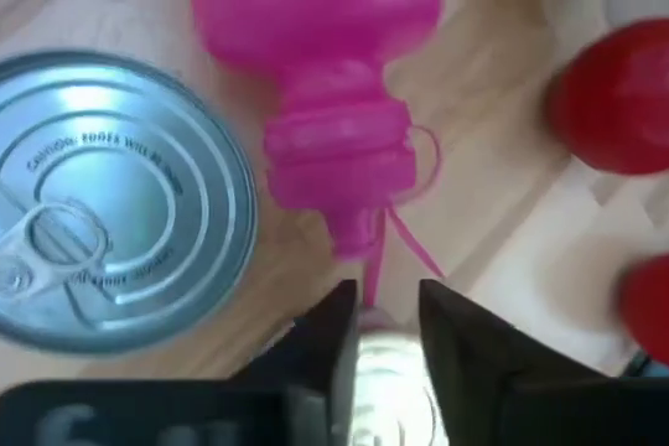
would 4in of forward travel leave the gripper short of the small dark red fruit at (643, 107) No
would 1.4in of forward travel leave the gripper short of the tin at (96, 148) No
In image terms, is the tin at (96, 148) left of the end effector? Yes
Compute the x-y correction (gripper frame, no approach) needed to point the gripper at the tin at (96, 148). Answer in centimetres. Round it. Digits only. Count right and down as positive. [-8, -4]
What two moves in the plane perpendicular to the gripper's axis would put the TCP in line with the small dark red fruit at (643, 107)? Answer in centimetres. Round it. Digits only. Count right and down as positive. [10, -5]
